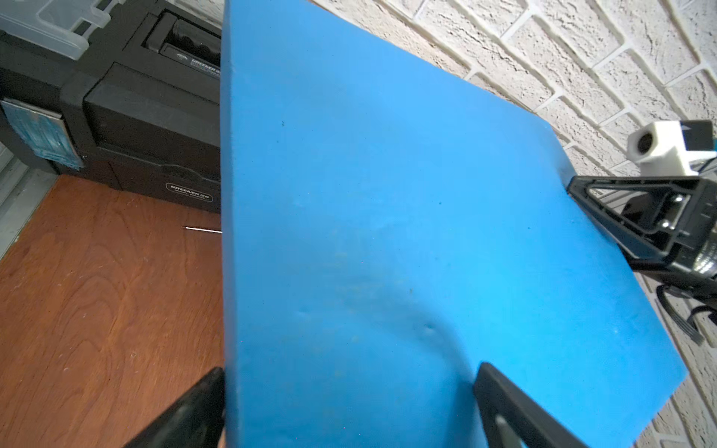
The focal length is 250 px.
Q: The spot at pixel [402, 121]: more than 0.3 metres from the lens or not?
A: No.
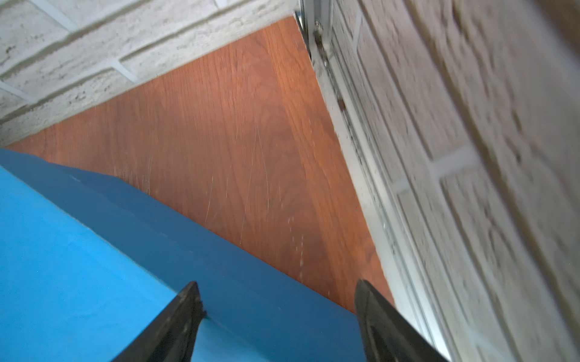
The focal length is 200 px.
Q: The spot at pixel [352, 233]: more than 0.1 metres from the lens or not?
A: Yes.
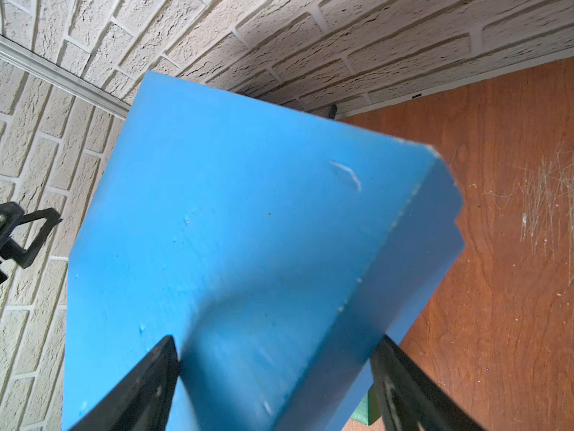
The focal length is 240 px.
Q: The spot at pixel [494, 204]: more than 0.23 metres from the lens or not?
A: Yes.
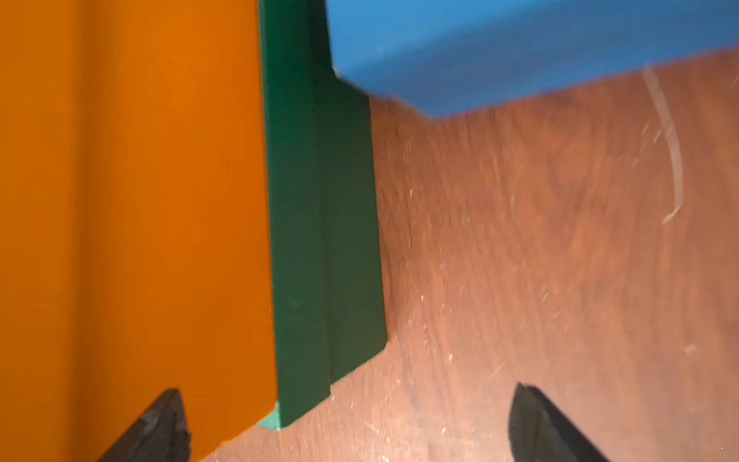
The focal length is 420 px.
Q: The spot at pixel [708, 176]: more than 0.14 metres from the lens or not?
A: Yes.
